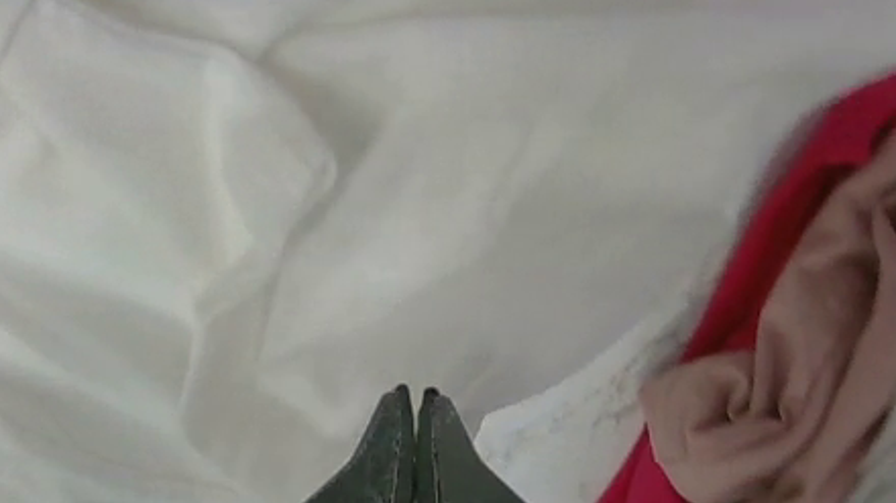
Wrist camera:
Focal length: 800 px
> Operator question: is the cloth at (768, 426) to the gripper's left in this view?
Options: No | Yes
No
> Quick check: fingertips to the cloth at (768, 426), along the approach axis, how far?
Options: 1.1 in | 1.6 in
1.6 in
